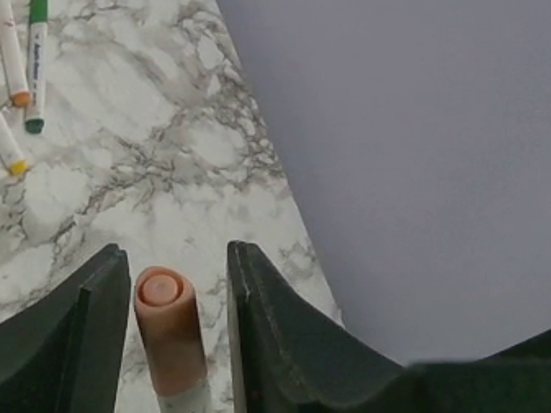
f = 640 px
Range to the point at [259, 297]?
about 10.6cm
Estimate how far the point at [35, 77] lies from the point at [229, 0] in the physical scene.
about 42.0cm
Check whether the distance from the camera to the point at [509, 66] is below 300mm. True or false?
false
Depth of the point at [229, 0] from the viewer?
about 80.9cm
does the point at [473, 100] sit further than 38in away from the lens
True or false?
false
